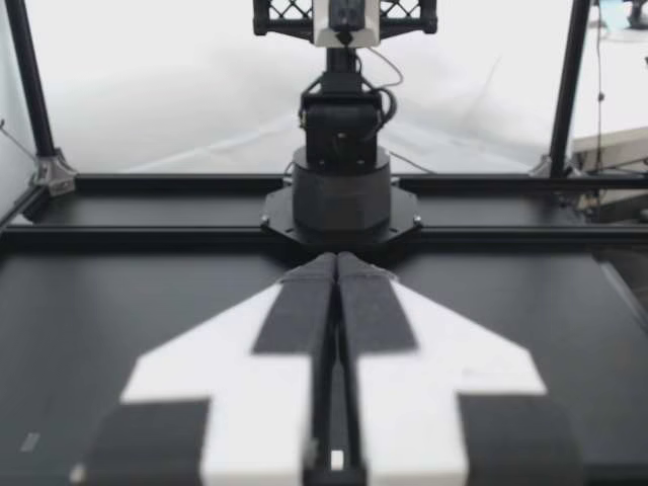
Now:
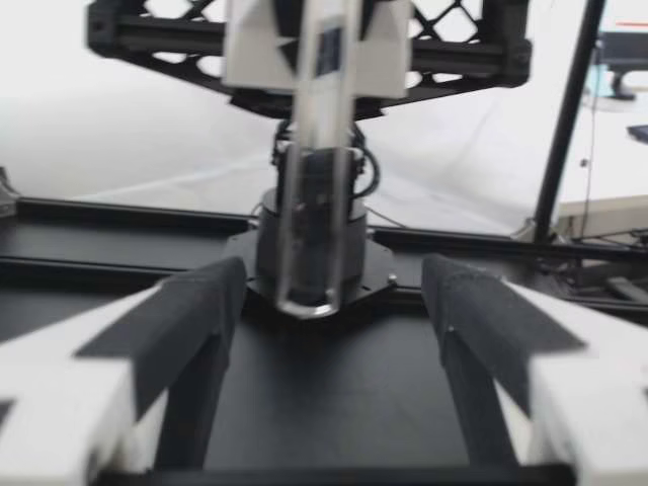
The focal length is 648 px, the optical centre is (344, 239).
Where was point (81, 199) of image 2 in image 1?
[130, 172]
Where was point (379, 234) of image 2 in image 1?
[403, 181]
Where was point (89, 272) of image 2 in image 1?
[147, 235]
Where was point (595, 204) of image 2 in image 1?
[609, 136]
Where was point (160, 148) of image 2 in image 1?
[196, 118]
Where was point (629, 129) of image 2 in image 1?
[646, 59]
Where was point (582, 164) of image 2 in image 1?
[599, 98]
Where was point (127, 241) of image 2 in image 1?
[176, 205]
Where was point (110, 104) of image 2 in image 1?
[148, 82]
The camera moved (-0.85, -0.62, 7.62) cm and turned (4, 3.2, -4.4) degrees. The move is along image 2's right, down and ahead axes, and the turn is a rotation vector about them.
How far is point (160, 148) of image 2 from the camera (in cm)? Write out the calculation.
In image 1: (196, 118)
Lens distortion: small
With the camera's turn undone = (196, 118) rotated by (-4, -3.2, 4.4) degrees = (167, 151)
Disparity in x = 167 − 160 = 7 px, too small to triangulate
Depth ≈ 94.9 cm
